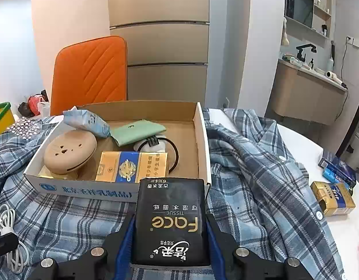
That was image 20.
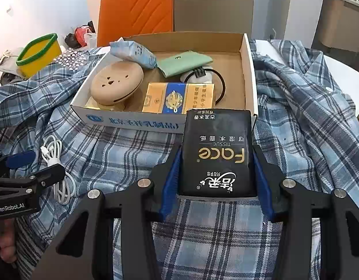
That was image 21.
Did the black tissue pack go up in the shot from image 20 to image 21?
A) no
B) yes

B

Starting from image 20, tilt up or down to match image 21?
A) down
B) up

A

